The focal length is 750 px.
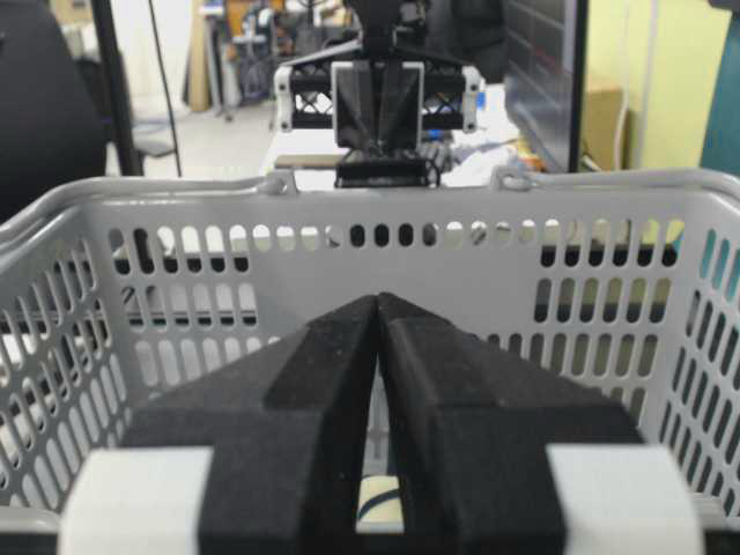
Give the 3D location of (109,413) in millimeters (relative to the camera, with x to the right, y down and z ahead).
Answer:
(-160, 78, 470)

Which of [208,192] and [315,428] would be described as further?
[208,192]

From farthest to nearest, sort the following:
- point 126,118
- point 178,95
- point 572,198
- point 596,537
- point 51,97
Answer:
point 178,95, point 51,97, point 126,118, point 572,198, point 596,537

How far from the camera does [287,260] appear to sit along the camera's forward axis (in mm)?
470

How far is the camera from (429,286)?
0.474 m

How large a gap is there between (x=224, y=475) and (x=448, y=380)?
32 mm

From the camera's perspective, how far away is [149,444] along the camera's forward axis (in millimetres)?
81

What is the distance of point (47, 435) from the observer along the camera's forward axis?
0.402 metres

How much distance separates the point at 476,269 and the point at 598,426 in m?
0.390

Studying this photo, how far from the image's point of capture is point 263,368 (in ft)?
0.338

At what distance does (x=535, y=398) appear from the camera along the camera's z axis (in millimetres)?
89

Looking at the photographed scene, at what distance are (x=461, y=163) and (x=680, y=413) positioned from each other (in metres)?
0.759

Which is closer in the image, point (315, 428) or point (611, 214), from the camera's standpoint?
point (315, 428)

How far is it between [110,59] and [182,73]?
316.4cm

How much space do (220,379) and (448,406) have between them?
0.099 feet

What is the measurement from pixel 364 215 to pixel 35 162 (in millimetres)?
1148

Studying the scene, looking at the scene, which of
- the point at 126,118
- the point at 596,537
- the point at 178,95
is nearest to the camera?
the point at 596,537

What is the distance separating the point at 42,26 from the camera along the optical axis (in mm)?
1434

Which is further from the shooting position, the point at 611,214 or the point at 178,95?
the point at 178,95

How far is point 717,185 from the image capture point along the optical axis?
43.3 cm

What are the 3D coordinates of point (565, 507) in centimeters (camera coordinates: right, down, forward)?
(2.0, 2.2, 7.6)

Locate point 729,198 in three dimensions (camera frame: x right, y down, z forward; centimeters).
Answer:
(20.6, -5.1, 42.5)

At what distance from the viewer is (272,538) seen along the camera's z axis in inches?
2.95
